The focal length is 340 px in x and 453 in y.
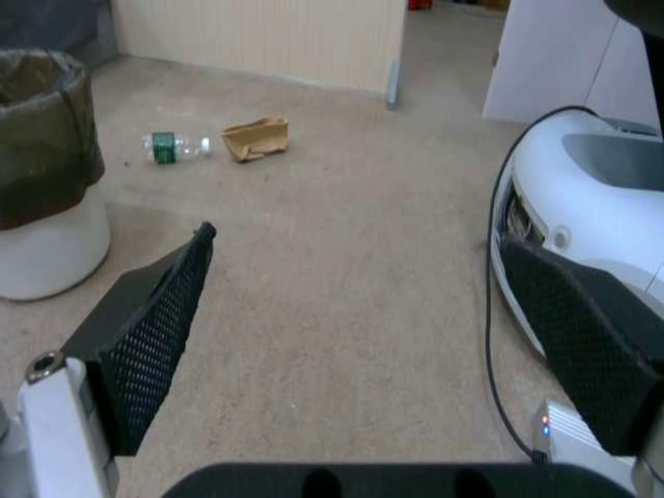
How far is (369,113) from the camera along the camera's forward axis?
1305mm

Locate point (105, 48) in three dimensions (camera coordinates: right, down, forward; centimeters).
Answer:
(-94.5, -63.2, 138.8)

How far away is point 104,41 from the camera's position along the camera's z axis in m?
1.375

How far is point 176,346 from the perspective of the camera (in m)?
0.093

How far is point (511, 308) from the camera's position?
0.629 meters

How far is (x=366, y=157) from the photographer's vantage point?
3.453 feet

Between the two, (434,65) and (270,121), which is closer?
(270,121)

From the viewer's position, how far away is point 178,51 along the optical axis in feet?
4.808

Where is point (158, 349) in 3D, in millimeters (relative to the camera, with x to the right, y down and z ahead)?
(-43, 18, 83)

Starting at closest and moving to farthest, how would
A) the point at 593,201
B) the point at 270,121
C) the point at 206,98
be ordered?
the point at 593,201
the point at 270,121
the point at 206,98

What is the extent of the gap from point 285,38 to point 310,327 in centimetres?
112.1

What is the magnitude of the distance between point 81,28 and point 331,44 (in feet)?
3.033

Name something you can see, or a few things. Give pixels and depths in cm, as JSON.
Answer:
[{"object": "white trash bin", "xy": [45, 179], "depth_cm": 50.9}, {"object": "crumpled brown paper bag", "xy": [256, 139], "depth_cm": 97.7}, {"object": "green label", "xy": [172, 147], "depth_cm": 91.1}]

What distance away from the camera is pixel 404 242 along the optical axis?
786mm

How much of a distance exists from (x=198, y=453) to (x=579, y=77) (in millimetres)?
1585

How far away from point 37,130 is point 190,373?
13.50 inches

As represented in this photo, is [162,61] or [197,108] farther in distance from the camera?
[162,61]

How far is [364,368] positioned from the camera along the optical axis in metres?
0.552
